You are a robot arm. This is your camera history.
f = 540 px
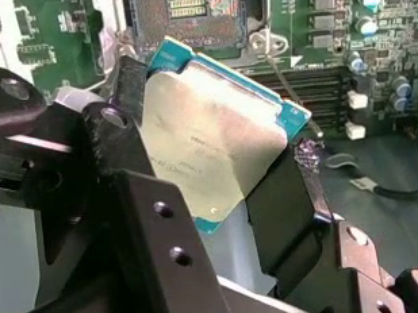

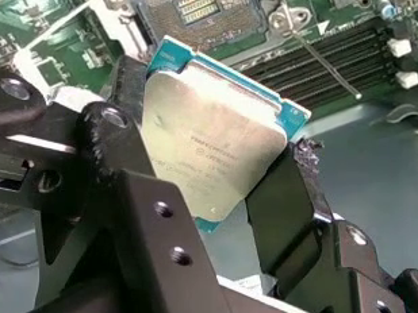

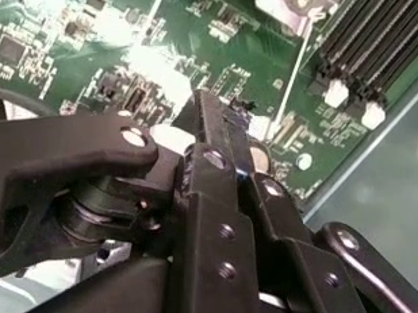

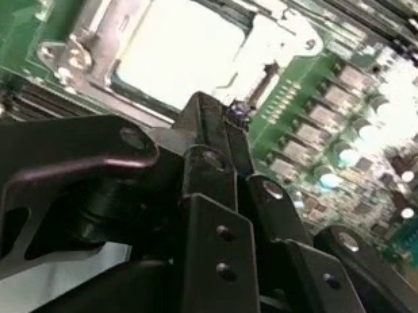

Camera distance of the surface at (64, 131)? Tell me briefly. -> Maybe 10.0 cm.
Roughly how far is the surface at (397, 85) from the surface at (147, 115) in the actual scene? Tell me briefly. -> About 11.0 cm.
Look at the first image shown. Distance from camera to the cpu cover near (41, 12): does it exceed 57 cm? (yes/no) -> No
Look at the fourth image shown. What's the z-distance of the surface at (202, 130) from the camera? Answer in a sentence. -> The surface at (202, 130) sits about 14.1 cm away.
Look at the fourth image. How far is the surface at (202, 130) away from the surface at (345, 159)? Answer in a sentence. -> The distance is about 12.6 cm.
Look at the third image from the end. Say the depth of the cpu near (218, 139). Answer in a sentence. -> I'd say 14.6 cm.
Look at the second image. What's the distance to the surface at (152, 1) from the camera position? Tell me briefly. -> About 27.1 cm.
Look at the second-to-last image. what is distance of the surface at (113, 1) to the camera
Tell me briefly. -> Depth: 22.5 cm.
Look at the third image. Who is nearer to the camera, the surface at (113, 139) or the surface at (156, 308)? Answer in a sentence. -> The surface at (156, 308) is in front.
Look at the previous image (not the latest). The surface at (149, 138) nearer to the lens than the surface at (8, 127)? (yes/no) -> No
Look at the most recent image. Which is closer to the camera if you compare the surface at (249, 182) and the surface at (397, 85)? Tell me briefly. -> The surface at (249, 182), I think.
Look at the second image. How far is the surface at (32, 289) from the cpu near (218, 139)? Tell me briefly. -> approx 20.1 cm
